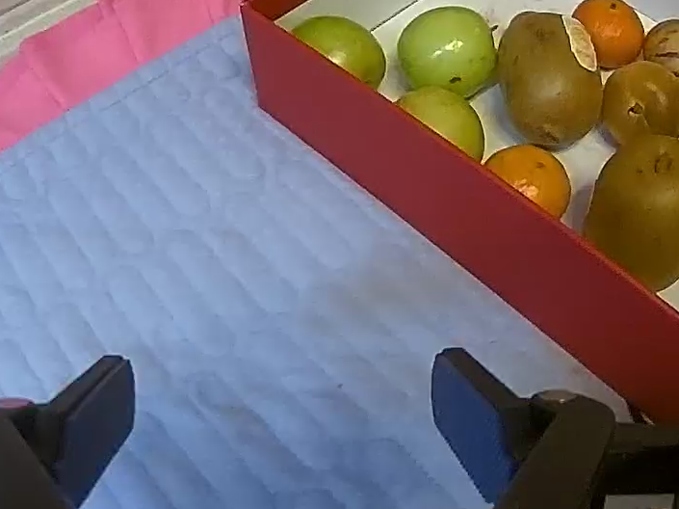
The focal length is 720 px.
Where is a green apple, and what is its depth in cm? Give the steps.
Pixel: (444, 47)
Opposite edges: (398, 52), (496, 52)
Apparent span = 496 - 398 = 98 px
Physical span ≈ 4.8 cm
Depth = focal length * physical span / apparent span = 720 * 4.8 / 98 = 35.3 cm
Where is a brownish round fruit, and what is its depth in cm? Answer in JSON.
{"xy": [642, 99], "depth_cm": 30.5}
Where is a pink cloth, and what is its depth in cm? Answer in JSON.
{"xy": [65, 65], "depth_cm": 38.7}
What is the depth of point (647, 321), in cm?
21.9
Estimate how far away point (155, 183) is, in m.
0.343
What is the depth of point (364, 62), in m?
0.336
